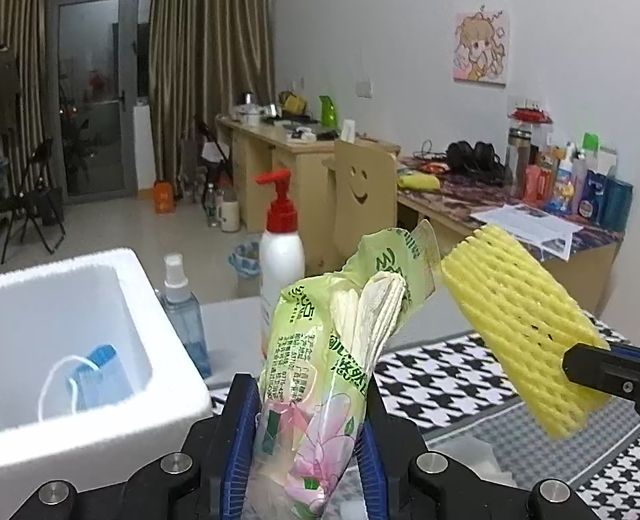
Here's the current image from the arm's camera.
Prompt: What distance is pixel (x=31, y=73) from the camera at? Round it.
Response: I'd estimate 2.6 metres.

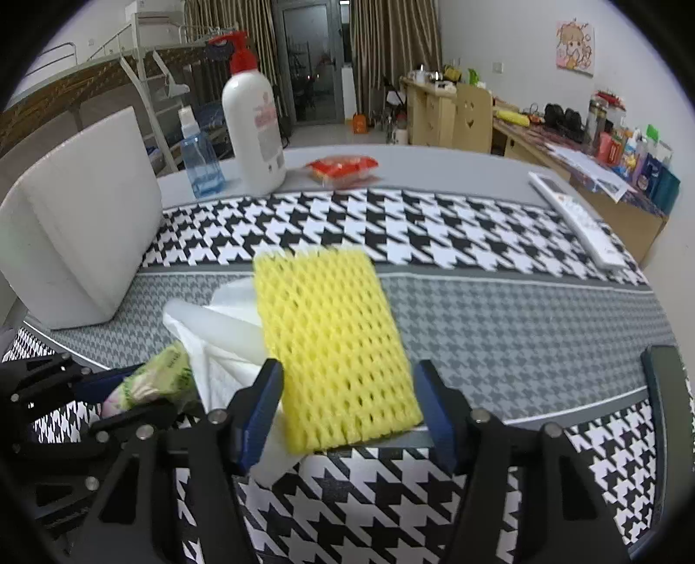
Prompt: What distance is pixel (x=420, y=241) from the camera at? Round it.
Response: I'd estimate 0.2 metres.

